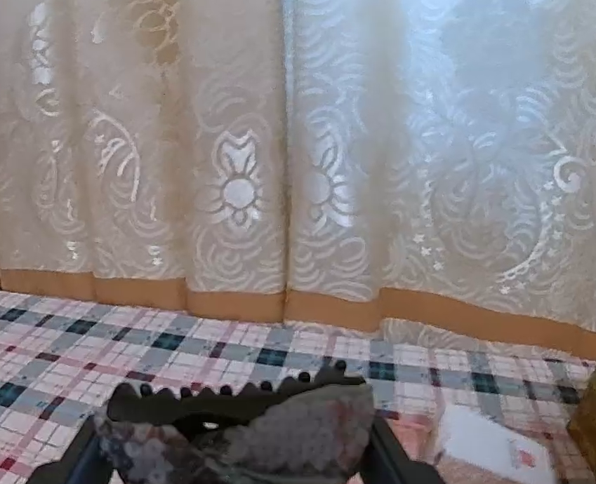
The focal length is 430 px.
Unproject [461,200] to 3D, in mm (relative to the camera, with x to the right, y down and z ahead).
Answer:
(135, -38, 336)

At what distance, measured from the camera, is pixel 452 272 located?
355 millimetres

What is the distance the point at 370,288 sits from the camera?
347mm

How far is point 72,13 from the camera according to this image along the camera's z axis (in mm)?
292

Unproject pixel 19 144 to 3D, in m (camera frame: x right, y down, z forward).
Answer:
(-0.250, -0.101, 0.330)

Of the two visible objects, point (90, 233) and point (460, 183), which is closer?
point (460, 183)

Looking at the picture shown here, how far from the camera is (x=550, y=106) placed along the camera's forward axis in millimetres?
280

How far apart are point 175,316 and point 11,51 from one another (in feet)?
0.973

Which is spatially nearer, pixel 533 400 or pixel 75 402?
pixel 75 402

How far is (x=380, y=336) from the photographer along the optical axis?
1.186ft

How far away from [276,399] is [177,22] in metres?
0.293

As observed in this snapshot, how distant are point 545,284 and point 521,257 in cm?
3.5

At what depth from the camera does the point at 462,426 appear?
196mm

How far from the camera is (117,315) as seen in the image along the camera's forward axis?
1.176 ft

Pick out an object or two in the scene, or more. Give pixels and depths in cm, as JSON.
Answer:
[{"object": "black toothed hair clip", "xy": [240, 450], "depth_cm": 8.6}, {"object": "white carton", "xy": [492, 450], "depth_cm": 18.6}]

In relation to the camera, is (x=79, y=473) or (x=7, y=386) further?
(x=7, y=386)

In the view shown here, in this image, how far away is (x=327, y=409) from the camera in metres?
0.097

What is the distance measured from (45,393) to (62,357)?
0.049 m
